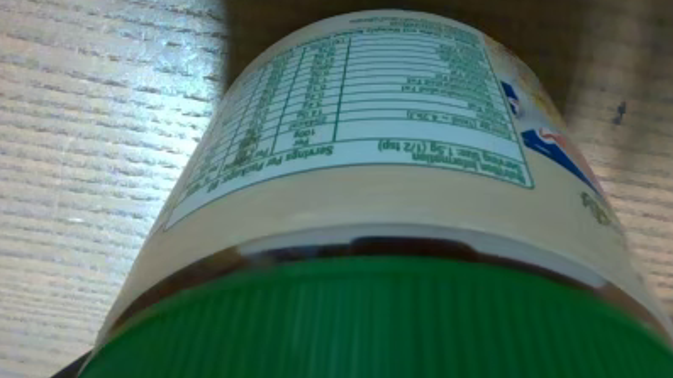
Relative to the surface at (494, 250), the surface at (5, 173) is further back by seven centimetres.
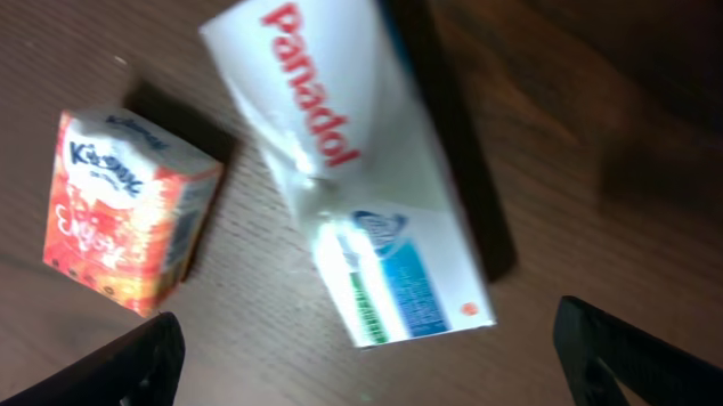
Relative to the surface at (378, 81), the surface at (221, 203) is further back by six centimetres.
